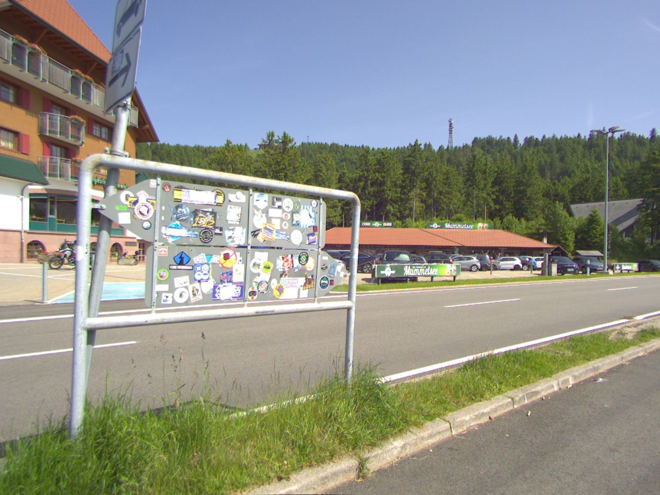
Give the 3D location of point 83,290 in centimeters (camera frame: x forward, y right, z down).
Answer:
(204, -128, 21)

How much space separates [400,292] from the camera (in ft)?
46.6

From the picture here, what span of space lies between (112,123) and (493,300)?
1195 cm

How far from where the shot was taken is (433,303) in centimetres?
1128

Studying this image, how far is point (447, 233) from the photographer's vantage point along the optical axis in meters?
68.9

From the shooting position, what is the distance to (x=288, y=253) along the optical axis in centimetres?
273

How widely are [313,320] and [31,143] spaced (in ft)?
93.0

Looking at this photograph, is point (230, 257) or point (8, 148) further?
point (8, 148)

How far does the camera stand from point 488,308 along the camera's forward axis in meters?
10.6

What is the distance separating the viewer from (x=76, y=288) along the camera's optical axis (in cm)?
196

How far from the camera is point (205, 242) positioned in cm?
237

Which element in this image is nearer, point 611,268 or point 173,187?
point 173,187

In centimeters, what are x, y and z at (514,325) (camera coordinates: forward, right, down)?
(811, 358, 146)

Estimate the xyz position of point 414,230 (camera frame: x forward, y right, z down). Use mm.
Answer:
(69228, 14195, -2755)

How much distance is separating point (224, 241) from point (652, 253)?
90781mm

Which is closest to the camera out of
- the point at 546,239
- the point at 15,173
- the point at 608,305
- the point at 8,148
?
the point at 608,305

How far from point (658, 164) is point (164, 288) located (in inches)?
3850

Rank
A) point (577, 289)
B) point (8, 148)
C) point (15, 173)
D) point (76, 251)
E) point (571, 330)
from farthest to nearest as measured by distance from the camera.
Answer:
point (8, 148) > point (15, 173) > point (577, 289) > point (571, 330) > point (76, 251)

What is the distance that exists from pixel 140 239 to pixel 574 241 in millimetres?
84899

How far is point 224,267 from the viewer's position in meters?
2.46

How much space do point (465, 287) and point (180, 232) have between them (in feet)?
51.1

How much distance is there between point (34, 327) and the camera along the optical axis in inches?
273

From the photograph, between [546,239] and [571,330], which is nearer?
[571,330]
